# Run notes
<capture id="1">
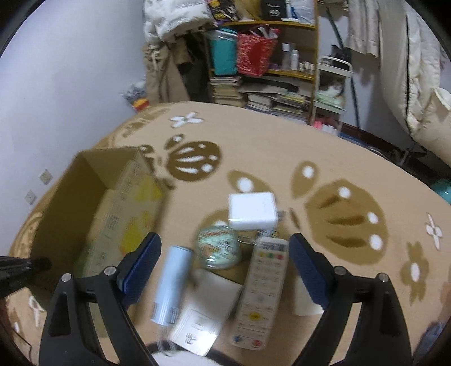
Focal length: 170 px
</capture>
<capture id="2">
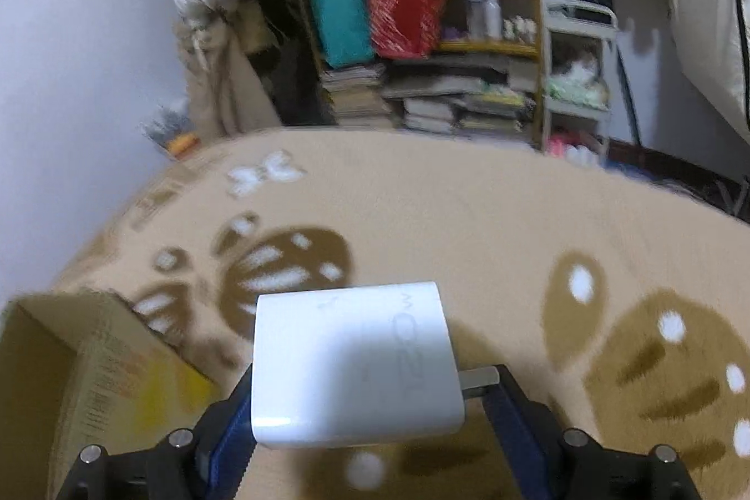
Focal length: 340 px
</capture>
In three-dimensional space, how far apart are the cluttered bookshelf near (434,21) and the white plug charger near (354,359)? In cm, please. 89.1
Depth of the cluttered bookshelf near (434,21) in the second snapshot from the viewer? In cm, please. 67.0
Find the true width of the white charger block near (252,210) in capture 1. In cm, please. 6.6
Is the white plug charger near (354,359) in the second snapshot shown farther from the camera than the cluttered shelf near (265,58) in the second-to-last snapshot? No
